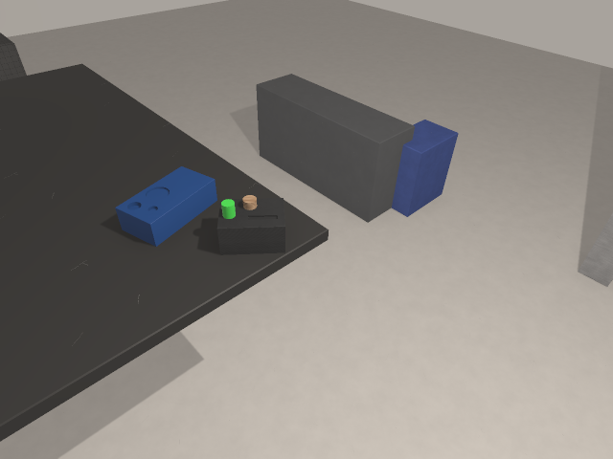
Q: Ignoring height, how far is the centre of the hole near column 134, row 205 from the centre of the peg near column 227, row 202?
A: around 0.184 metres
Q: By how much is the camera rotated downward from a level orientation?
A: around 40 deg
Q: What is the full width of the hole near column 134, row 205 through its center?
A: around 0.025 metres
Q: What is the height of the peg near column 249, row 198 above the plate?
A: around 0.016 metres
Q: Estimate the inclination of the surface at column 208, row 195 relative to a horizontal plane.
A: around 90 deg
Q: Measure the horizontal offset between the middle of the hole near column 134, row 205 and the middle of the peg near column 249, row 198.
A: around 0.215 metres
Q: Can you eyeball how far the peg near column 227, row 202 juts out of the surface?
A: around 0.027 metres
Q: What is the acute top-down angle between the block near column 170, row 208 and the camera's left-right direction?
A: around 59 deg
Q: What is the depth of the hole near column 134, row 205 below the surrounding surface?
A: around 0.008 metres
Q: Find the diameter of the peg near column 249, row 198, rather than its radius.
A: around 0.025 metres
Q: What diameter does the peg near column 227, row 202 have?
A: around 0.023 metres
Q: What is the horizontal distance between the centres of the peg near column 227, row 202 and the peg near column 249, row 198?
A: around 0.045 metres
